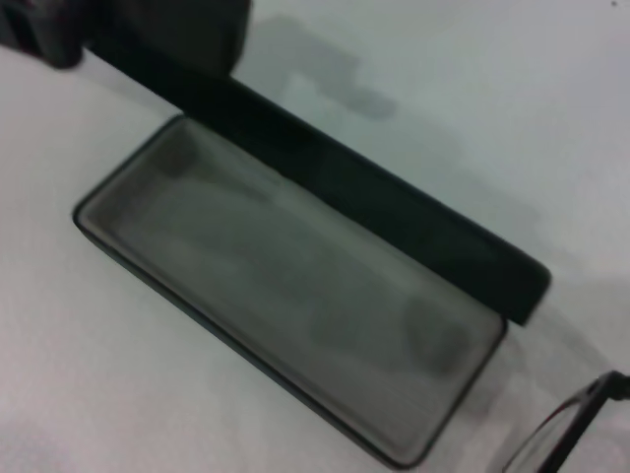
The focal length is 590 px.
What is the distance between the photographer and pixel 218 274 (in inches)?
8.91

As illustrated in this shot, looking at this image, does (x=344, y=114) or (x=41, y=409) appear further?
(x=344, y=114)

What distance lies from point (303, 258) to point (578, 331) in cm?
10.4

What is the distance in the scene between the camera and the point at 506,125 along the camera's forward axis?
0.259 metres

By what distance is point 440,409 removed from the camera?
20.6 cm

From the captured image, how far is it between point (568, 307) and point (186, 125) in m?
0.169

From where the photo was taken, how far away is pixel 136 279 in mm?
227

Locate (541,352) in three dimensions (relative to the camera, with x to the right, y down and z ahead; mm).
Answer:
(79, 41, 216)

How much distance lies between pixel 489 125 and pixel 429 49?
1.90 inches

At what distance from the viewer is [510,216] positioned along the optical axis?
0.240 metres

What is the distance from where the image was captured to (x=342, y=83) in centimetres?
26.9

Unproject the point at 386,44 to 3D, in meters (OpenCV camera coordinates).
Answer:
(0.030, -0.090, 0.279)

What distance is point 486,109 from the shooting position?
0.263 metres

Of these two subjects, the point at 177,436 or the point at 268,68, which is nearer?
the point at 177,436

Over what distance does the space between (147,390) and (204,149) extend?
10.0 centimetres

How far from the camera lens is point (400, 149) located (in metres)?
0.254

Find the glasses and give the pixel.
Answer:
(581, 419)
